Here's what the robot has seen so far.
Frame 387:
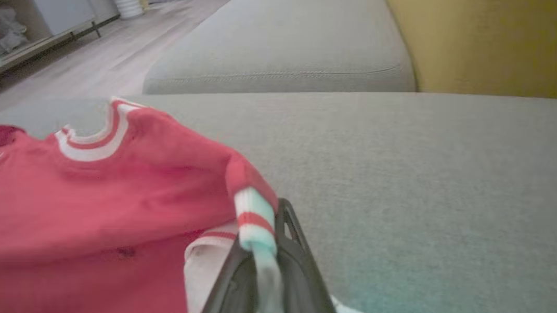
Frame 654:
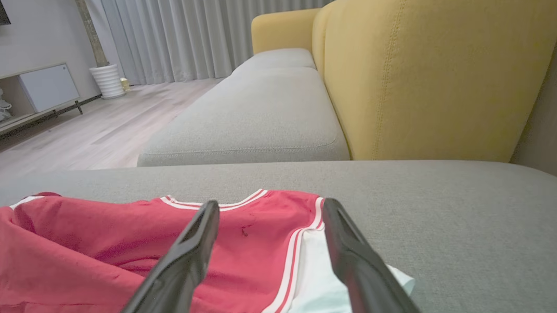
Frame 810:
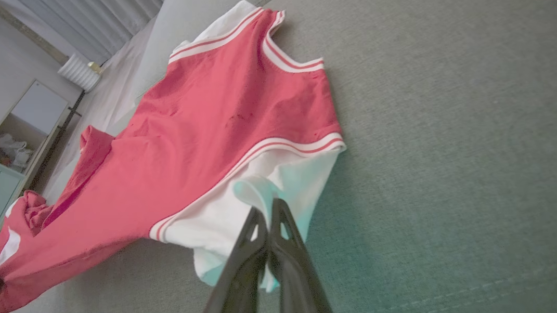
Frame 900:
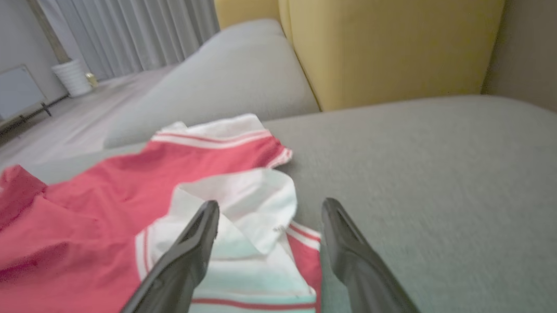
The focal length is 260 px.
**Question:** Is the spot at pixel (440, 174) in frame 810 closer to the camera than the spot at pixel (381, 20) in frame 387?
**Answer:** yep

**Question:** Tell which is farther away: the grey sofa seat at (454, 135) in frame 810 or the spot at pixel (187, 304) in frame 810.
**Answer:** the spot at pixel (187, 304) in frame 810

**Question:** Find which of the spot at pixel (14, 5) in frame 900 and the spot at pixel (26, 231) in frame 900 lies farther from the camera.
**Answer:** the spot at pixel (14, 5) in frame 900

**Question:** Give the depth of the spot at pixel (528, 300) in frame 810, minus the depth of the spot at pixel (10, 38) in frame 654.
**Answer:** -211.3 cm

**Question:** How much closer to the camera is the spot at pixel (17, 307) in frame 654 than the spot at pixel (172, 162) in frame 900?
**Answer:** 11.7 cm

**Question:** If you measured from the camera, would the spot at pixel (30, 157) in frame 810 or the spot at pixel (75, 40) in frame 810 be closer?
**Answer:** the spot at pixel (30, 157) in frame 810

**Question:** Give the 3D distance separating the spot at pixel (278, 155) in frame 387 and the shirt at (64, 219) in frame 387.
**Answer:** 15.7 cm

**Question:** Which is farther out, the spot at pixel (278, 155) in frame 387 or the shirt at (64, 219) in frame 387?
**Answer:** the spot at pixel (278, 155) in frame 387

